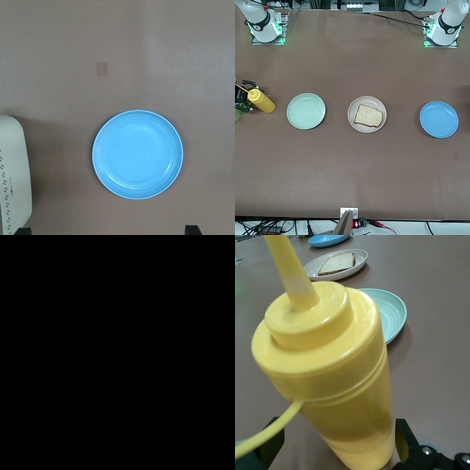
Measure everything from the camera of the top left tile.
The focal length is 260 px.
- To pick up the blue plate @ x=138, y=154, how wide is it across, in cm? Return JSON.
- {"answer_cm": 20.1}
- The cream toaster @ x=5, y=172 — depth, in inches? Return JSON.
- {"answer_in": 17.0}
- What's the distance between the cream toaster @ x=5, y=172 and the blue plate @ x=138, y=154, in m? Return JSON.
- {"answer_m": 0.273}
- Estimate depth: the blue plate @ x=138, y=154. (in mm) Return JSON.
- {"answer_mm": 580}
